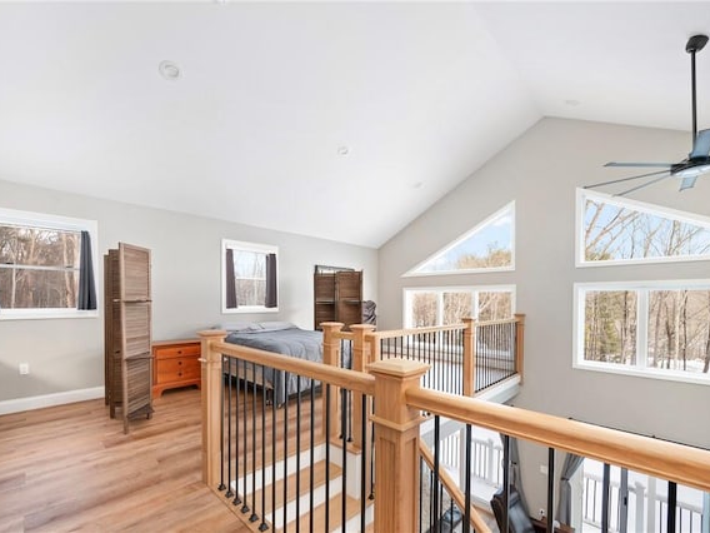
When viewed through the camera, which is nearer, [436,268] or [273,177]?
[273,177]

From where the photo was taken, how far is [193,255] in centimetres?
511

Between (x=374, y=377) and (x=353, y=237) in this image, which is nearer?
(x=374, y=377)

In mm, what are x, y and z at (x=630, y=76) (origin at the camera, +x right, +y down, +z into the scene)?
(2776, -1910, 3698)

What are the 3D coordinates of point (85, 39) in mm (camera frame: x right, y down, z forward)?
(-2070, -1742, 2711)

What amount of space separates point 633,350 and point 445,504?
338 centimetres

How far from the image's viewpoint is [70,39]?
2.68 m

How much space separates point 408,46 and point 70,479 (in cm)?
460

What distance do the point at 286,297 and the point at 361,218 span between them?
6.49 ft

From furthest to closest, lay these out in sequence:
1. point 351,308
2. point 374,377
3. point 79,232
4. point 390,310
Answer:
point 390,310 > point 351,308 > point 79,232 > point 374,377

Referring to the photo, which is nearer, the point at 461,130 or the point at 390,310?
the point at 461,130

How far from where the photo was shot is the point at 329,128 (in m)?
4.32

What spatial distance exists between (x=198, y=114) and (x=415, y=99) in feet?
8.14

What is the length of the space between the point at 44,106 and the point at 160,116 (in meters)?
0.92

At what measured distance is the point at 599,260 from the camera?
17.4 feet

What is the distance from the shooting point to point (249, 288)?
590 centimetres

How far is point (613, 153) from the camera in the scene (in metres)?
5.18

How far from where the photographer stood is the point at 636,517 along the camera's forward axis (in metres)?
4.79

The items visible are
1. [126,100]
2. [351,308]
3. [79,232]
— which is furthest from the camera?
[351,308]

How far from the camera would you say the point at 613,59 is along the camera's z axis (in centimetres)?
344

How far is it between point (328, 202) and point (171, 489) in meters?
4.36

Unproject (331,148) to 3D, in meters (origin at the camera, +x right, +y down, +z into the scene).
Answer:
(-0.30, -1.53, 4.65)

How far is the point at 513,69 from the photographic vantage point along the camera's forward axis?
448 centimetres
